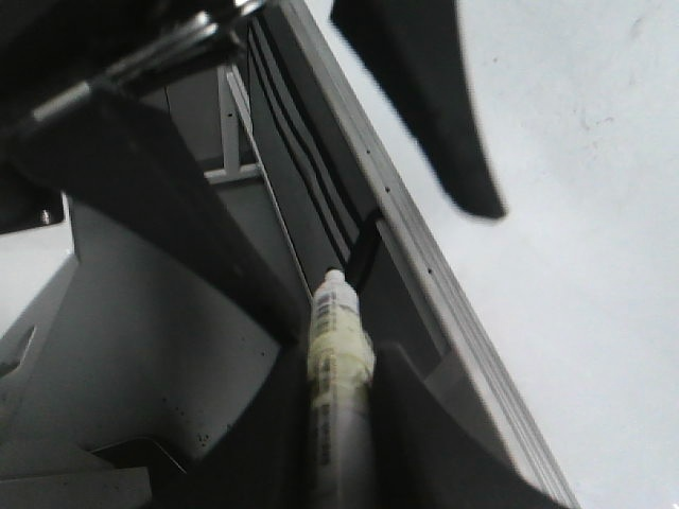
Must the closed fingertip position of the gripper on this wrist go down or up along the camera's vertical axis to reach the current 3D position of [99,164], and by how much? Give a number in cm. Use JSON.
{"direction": "up", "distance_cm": 4.9}

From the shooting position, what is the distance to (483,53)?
318mm

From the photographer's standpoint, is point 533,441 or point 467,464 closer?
point 467,464

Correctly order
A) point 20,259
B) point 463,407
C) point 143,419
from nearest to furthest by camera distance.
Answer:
1. point 463,407
2. point 20,259
3. point 143,419

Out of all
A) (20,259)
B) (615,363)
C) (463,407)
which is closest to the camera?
(615,363)

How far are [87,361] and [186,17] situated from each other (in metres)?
1.205

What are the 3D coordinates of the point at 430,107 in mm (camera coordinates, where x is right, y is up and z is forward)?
(17, 26, 100)

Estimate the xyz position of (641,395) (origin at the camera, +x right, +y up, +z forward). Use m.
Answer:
(0.133, -0.068, 0.234)

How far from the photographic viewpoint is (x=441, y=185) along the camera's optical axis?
0.110 m

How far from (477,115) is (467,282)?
101 mm

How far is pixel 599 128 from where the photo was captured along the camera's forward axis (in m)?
0.270

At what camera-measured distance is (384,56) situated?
10.3cm

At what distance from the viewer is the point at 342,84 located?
37.0 centimetres

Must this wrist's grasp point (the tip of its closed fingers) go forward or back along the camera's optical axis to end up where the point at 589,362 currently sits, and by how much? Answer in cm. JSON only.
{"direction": "forward", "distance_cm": 13.1}

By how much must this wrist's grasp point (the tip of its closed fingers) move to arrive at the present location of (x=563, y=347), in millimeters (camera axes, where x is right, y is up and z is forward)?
(107, -19, 138)

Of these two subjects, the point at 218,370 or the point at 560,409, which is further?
the point at 218,370

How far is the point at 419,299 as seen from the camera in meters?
0.312

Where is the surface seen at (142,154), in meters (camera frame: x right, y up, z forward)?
(-0.043, 0.019, 0.112)

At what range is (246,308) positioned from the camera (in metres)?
0.136

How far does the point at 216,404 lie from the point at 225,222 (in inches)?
42.51

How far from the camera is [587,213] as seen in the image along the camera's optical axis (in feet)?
0.864

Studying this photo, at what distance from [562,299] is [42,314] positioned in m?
0.368

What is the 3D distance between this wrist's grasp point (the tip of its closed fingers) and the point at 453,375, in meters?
0.177

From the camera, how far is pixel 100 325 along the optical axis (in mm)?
1192

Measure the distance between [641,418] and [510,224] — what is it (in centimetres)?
11.0

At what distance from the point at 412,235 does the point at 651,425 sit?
151 mm

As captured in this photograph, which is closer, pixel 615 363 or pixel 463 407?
pixel 615 363
